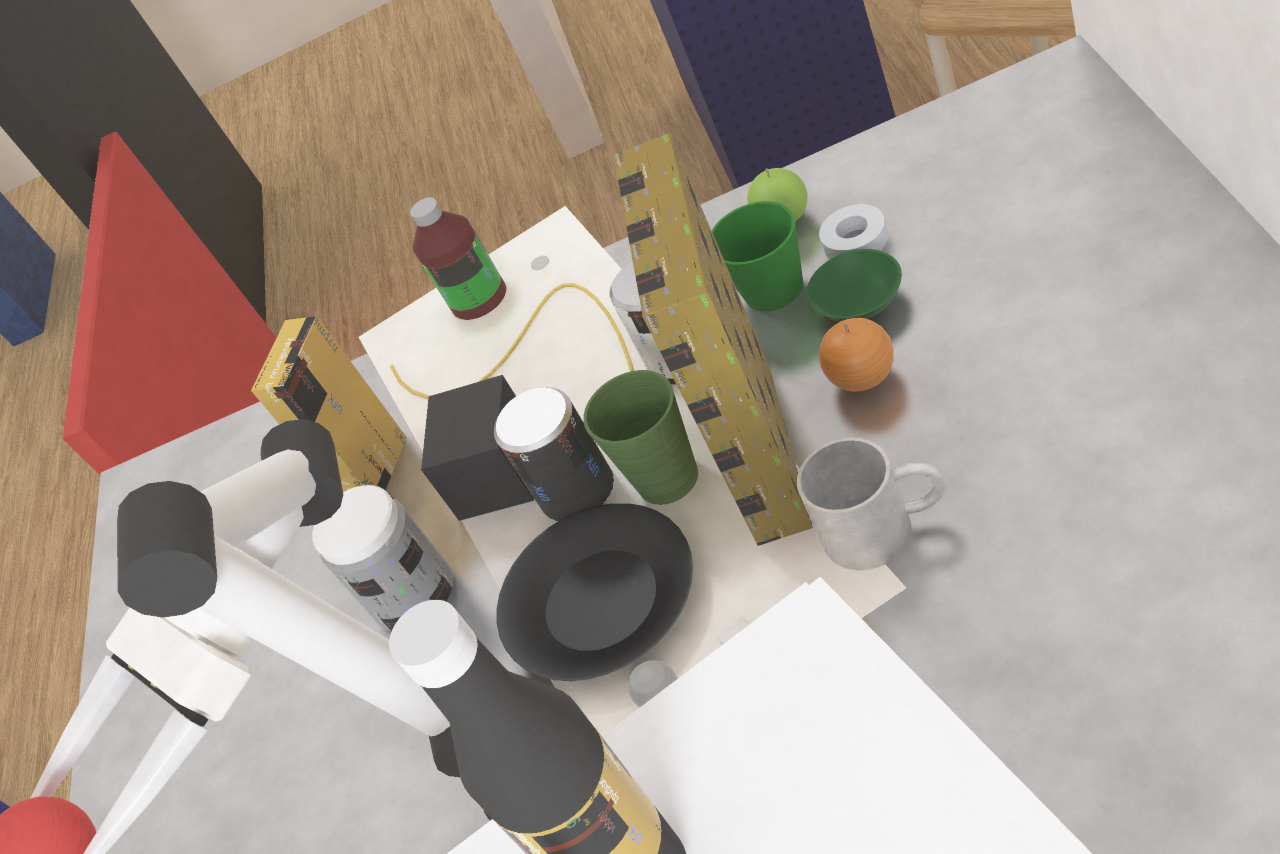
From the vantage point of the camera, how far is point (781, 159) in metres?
2.51

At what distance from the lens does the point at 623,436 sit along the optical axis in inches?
48.75

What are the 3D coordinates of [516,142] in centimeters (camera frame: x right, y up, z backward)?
(-29.0, 66.8, -325.9)

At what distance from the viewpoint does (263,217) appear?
3.45 m

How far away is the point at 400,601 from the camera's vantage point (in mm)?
1210

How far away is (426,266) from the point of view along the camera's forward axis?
1.46 m

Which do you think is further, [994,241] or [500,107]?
[500,107]

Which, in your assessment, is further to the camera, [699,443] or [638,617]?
[699,443]

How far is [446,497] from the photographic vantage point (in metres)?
1.29

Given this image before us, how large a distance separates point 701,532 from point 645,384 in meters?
0.14

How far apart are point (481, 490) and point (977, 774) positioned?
2.277ft

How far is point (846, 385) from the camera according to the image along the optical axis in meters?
1.21

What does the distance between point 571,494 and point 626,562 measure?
0.08 meters

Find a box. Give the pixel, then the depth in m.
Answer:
(470, 450), 1.250 m

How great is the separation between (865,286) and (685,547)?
1.084ft

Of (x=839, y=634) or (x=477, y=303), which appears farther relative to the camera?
(x=477, y=303)

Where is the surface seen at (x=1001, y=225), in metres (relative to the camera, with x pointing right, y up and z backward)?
(0.342, 0.191, -1.312)

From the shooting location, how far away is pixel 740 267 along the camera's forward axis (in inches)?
50.94
